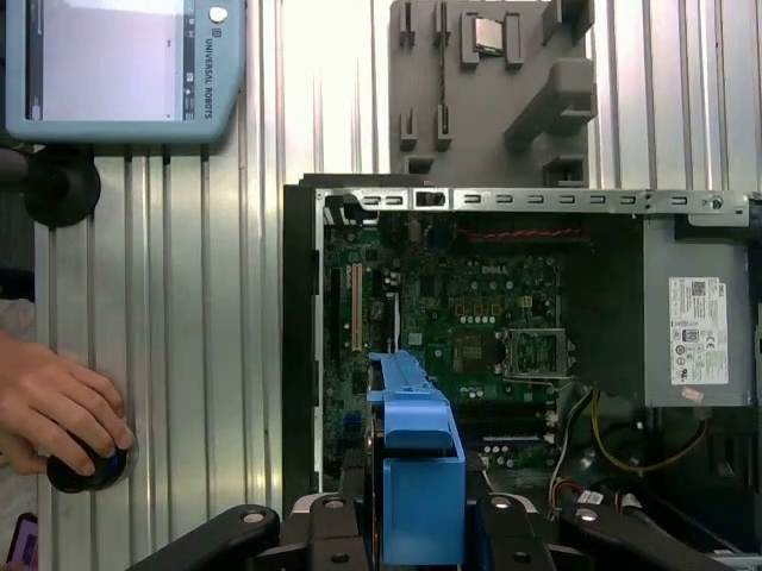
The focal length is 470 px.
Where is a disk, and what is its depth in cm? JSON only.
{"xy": [418, 476], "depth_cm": 12.3}
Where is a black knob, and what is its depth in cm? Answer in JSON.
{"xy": [93, 478], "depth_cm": 43.5}
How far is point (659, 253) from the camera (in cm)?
34.1
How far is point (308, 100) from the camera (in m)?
0.499
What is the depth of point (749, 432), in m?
0.339
